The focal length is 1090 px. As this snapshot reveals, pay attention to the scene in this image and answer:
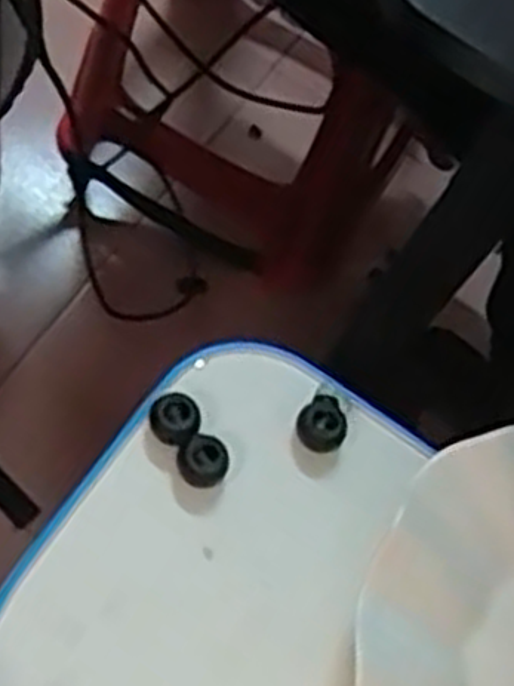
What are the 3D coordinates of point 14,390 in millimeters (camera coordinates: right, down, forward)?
(-238, 46, 1067)

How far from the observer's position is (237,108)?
4.131 ft

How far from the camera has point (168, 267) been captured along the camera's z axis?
111.3 cm

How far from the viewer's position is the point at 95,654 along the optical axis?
360 mm

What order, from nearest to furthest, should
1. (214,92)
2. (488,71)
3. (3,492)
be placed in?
(488,71), (3,492), (214,92)

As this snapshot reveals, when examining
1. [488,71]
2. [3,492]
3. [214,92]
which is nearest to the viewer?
[488,71]

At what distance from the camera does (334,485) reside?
39.6 cm

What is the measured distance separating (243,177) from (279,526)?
74.6cm

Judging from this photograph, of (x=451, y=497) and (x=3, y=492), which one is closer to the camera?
(x=451, y=497)

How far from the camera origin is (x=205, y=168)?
3.555ft

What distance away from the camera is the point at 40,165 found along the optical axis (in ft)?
3.841

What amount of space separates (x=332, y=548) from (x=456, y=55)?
0.173 meters

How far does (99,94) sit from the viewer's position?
1.080 m

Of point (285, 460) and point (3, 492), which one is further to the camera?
point (3, 492)

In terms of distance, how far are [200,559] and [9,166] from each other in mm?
887

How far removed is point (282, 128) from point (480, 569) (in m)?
0.919

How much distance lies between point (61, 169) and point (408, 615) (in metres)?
0.877

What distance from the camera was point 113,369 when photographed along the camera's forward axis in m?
1.071

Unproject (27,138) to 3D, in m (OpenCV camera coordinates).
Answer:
(-0.250, -0.222, 1.161)

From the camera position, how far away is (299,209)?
1.132 m

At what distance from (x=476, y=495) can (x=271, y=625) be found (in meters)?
0.083

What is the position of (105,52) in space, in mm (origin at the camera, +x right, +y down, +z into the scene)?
(-147, -283, 1040)

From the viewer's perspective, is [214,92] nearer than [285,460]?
No
